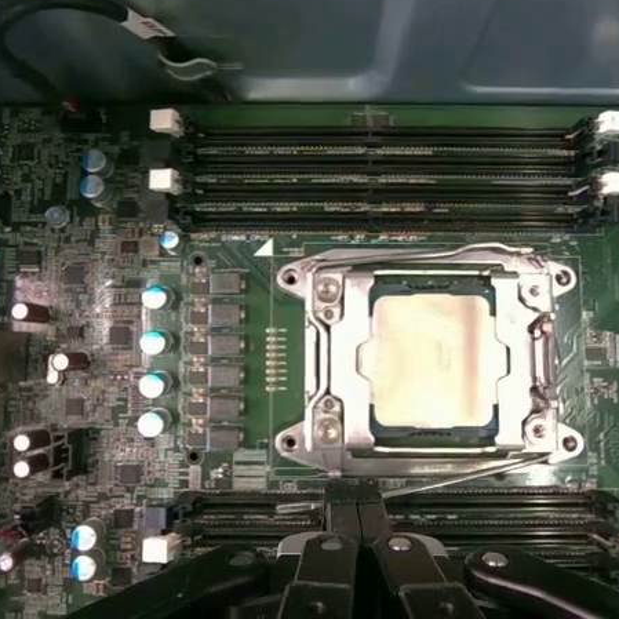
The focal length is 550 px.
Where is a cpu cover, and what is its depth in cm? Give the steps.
Location: (337, 357)
Endpoints: (304, 366), (555, 355)
Apparent size = sqrt((555 - 304)^2 + (366 - 355)^2) = 251 px
Physical size ≈ 8.3 cm
Distance from the camera = focal length * physical size / apparent size = 550 * 8.3 / 251 = 18.2 cm
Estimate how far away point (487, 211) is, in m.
0.19
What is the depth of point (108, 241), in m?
0.19
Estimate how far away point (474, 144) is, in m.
0.19
